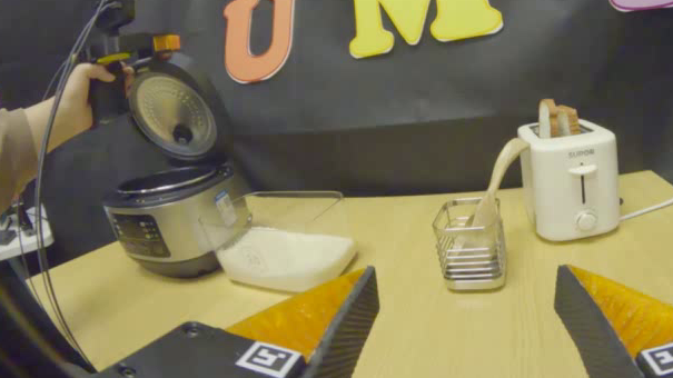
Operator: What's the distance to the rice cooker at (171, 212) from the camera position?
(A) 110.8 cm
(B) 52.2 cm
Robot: B
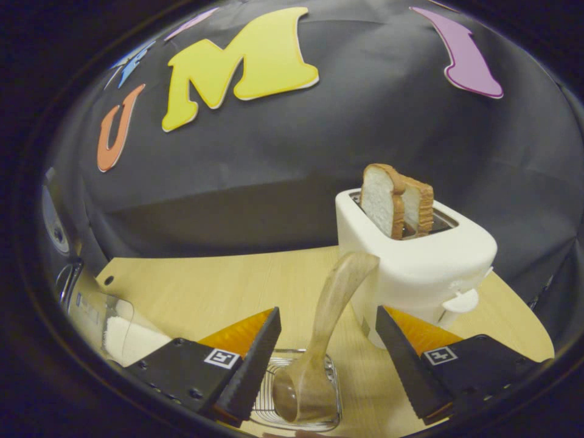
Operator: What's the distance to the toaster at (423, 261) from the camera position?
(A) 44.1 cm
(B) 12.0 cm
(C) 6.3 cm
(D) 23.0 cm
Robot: B
